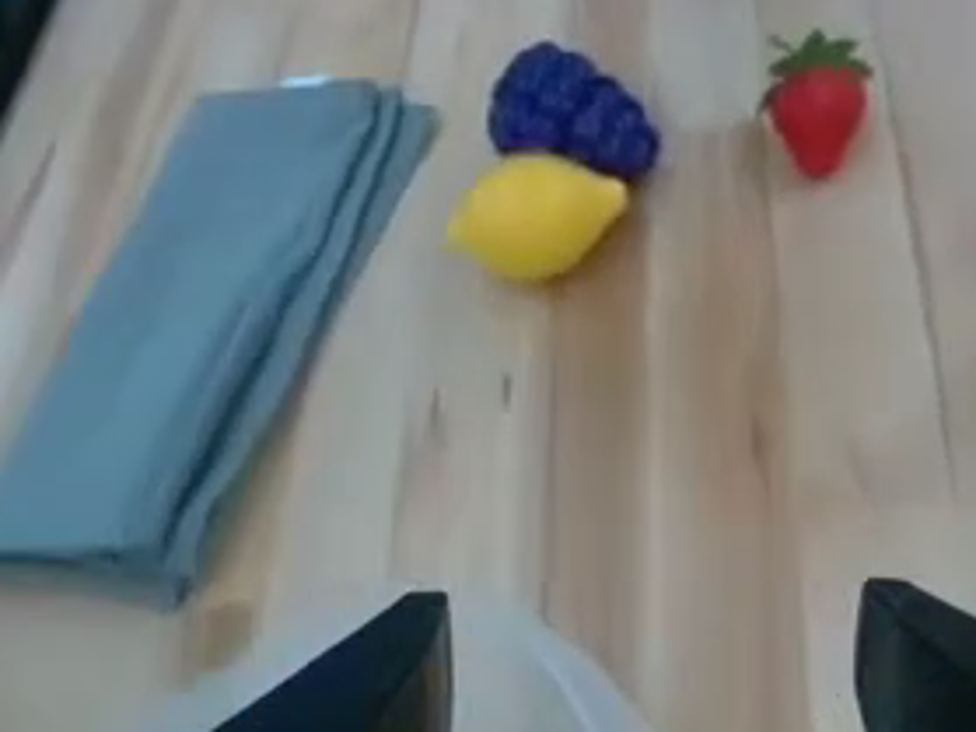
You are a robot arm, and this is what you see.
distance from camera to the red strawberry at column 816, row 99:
38 centimeters
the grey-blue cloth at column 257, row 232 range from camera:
46 centimeters
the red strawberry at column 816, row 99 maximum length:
4 centimeters
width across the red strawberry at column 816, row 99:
3 centimeters
